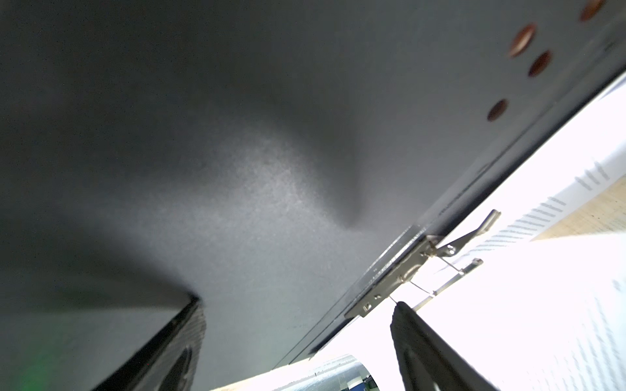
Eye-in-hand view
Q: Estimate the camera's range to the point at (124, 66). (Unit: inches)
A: It's roughly 1.4 inches from the lens.
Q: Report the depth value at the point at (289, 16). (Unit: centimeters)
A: 3.8 centimeters, roughly.
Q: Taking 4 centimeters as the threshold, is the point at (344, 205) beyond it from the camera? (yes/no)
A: yes
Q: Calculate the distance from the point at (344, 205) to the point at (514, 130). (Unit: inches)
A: I get 3.0 inches.
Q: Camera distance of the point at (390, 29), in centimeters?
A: The depth is 4.6 centimeters.
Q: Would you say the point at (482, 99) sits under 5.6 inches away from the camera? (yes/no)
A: yes
